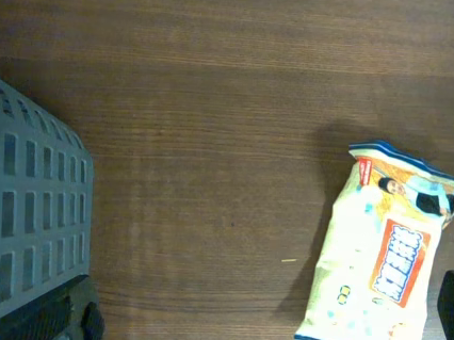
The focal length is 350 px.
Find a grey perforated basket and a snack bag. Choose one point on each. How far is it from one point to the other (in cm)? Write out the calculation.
Grey perforated basket: at (12, 174), depth ≈ 20.3 cm
Snack bag: at (401, 200), depth ≈ 33.8 cm
Offset across the image ≈ 28.2 cm
Depth offset = 33.8 − 20.3 = 13.5 cm
Total distance = √(offset across the image² + depth offset²) = √(28.2² + 13.5²) = 31.3 cm
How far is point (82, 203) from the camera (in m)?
0.34
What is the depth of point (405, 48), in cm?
40.6
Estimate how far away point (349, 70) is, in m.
0.40
